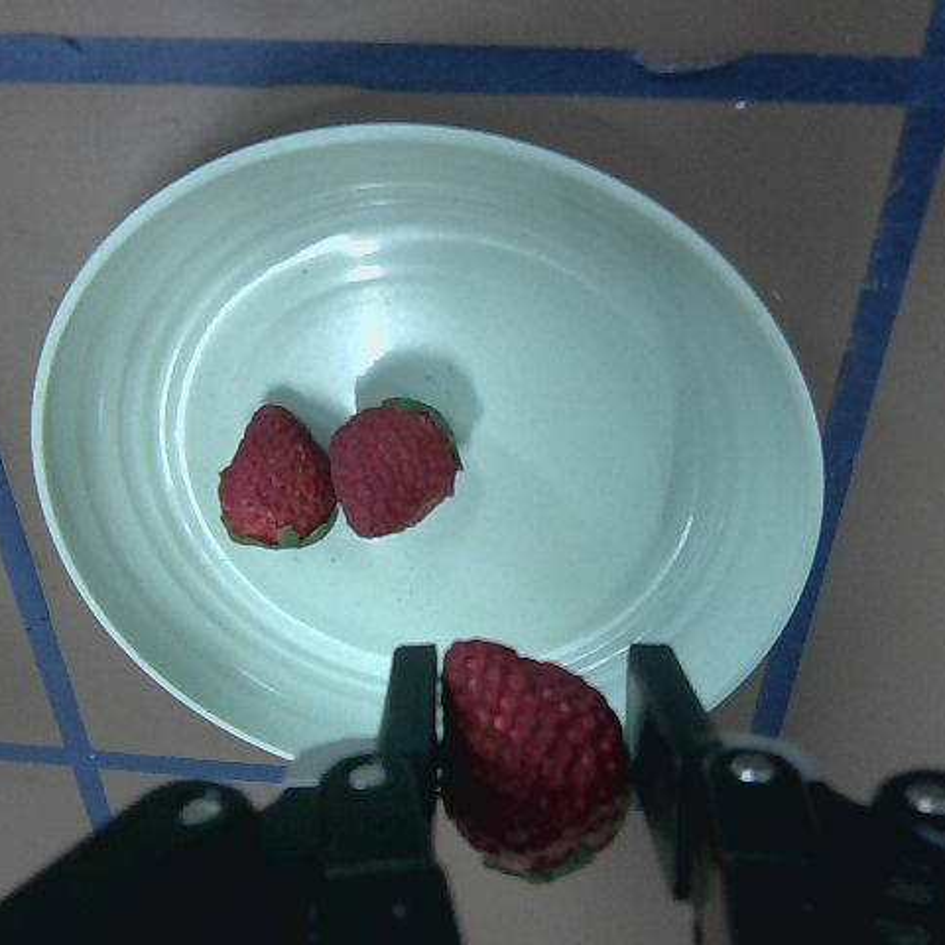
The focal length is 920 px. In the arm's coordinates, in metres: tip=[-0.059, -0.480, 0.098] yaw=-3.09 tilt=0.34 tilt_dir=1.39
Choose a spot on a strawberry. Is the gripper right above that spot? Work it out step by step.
Strawberry: pixel (536, 766)
Where the gripper would land: (536, 693)
Offset right in the image ≈ 0.001 m
Offset up in the image ≈ 0.014 m, ignoring height (the point only appears below the landing spot because of the viewpoint)
Image right, in the arm's axes = (cos(yaw), sin(yaw)) = (cos(-3.09), sin(-3.09)) = (-0.999, -0.052)
Image up, in the arm's axes = (-sin(yaw), cos(yaw)) = (0.052, -0.999)
Move = offset right * image right + offset up * image up = 0.001 * (-0.999, -0.052) + 0.014 * (0.052, -0.999) = (0.000, -0.014) m
Target = tip + move = (-0.059, -0.480) + (0.000, -0.014) = (-0.059, -0.494) m
Length of the move = sqrt(0.000^2 + (-0.014)^2) = 0.014 m
Lined up (within 0.02 m)? 0.014 < 0.02, so yes
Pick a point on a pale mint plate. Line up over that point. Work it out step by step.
Pale mint plate: pixel (333, 270)
Where the gripper would land: (536, 693)
Offset right in the image ≈ -0.051 m
Offset up in the image ≈ 0.046 m
Image right, in the arm's axes = (cos(yaw), sin(yaw)) = (cos(-3.09), sin(-3.09)) = (-0.999, -0.052)
Image up, in the arm's axes = (-sin(yaw), cos(yaw)) = (0.052, -0.999)
Move = offset right * image right + offset up * image up = -0.051 * (-0.999, -0.052) + 0.046 * (0.052, -0.999) = (0.053, -0.043) m
Target = tip + move = (-0.059, -0.480) + (0.053, -0.043) = (-0.006, -0.523) m
Length of the move = sqrt(0.053^2 + (-0.043)^2) = 0.068 m
Lined up to begin with (within 0.02 m)? 0.068 >= 0.02, so no
